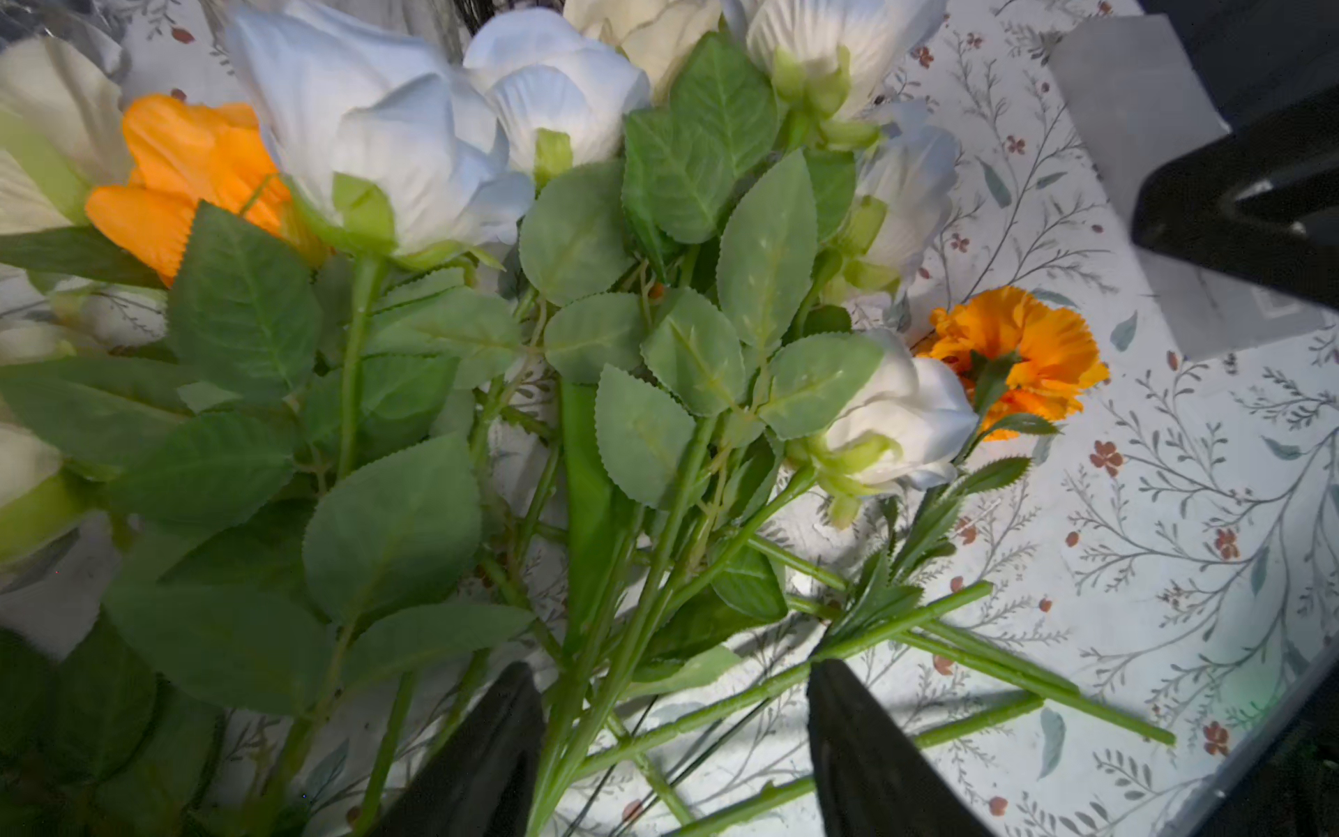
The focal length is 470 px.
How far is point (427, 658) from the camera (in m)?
0.132
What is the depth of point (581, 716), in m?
0.141
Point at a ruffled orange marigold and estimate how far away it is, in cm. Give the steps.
Location: (1030, 355)
Endpoints: (967, 302), (1070, 414)
Apparent size = √((1070 - 967)² + (414 - 302)²) = 152 px
True size ≈ 6.4 cm
Depth = focal length × true size / apparent size = 470 × 6.4 / 152 = 19.8 cm
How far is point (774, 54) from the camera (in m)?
0.167
